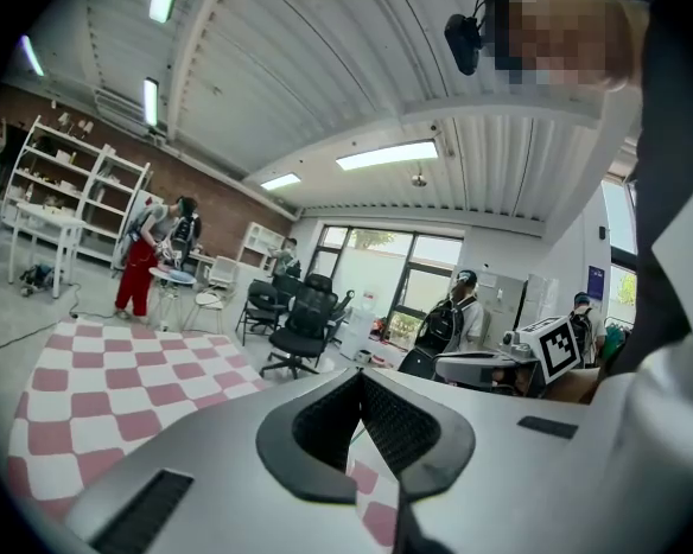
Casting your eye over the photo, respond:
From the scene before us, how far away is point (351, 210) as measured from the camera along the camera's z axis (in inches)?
151.22

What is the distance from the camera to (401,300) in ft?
10.628

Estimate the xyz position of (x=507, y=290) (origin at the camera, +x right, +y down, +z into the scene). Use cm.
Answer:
(192.7, 15.4, 168.8)

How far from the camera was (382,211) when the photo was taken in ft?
11.112

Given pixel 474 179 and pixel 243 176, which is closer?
pixel 474 179

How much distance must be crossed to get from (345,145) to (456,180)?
156.3cm

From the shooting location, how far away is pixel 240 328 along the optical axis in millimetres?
2516

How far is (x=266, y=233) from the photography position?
14.953 feet

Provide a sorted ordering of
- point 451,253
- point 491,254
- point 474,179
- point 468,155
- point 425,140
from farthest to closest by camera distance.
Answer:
point 451,253 > point 491,254 > point 474,179 > point 468,155 > point 425,140

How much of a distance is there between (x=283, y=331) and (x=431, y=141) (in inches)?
93.33

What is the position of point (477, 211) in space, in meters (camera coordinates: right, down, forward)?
(2.085, -1.062, 2.365)

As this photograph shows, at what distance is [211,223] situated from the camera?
361.9 cm

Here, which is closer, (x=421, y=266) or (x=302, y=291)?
(x=302, y=291)

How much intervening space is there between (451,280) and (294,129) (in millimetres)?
2982

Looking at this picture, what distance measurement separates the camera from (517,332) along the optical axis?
193 millimetres

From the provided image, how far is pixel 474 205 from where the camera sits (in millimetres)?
2293

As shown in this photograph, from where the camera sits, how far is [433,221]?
284.4 cm

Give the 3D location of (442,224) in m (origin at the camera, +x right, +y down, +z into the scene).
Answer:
(1.622, -0.903, 2.757)

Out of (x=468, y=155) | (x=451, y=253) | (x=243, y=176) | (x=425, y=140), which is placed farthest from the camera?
(x=243, y=176)

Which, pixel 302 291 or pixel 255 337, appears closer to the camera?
pixel 302 291

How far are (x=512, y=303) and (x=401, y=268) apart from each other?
1993 millimetres

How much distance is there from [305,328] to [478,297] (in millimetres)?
2143

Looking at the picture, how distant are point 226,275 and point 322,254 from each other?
7.503 ft
